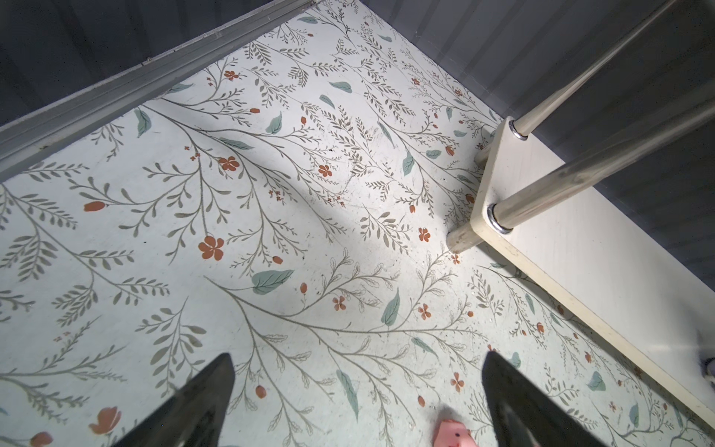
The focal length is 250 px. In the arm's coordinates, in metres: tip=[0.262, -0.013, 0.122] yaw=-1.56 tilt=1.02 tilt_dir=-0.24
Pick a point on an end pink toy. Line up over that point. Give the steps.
End pink toy: at (455, 429)
Where the gripper would land: (299, 370)
Error right in the image ~ 0.122 m
Error up in the image ~ -0.038 m
Image right, in the arm's axes = (cos(yaw), sin(yaw)) = (cos(-1.56), sin(-1.56)) = (0.011, -1.000)
Image up, in the arm's axes = (-sin(yaw), cos(yaw)) = (1.000, 0.011)
Move = error right * image right + error up * image up = 0.122 * (0.011, -1.000) + (-0.038) * (1.000, 0.011) = (-0.037, -0.122) m
New position = tip + move = (0.262, -0.013) + (-0.037, -0.122) = (0.225, -0.135) m
Distance to move = sqrt((-0.037)**2 + (-0.122)**2) = 0.127 m
Lined up already (within 0.02 m)? 0.127 >= 0.02, so no
